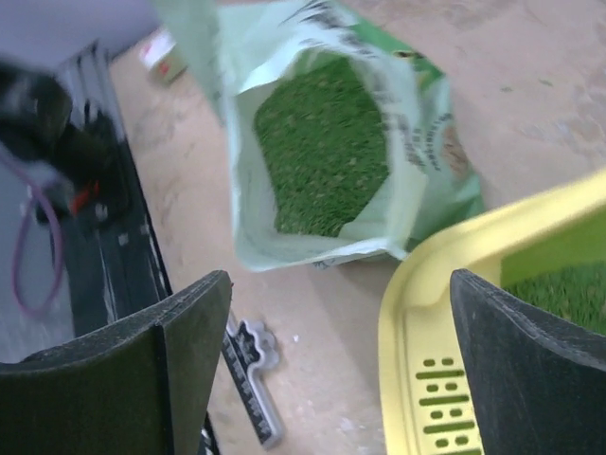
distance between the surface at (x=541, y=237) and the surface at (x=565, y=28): 30.0 cm.
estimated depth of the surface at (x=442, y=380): 20.8 cm.
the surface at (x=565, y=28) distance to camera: 38.2 cm.
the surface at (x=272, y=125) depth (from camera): 32.6 cm.
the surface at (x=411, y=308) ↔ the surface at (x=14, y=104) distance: 44.4 cm.
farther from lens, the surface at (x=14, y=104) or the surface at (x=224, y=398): The surface at (x=14, y=104).
